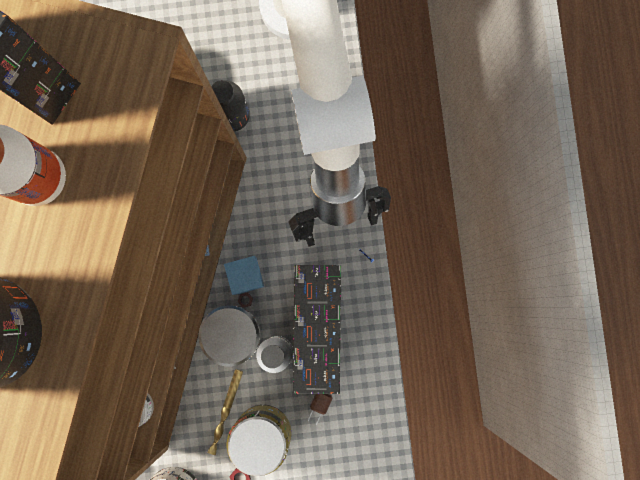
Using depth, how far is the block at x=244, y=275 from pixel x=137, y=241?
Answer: 0.48m
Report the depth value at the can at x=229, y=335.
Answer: 1.42m
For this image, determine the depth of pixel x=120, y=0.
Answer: 1.49m
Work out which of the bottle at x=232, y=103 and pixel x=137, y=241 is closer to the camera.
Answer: Pixel x=137, y=241
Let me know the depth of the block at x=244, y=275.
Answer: 1.41m
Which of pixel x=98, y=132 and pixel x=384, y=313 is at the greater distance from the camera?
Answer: Pixel x=384, y=313
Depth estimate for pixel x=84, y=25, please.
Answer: 0.79m
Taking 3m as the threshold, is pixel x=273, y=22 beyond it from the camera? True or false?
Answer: False
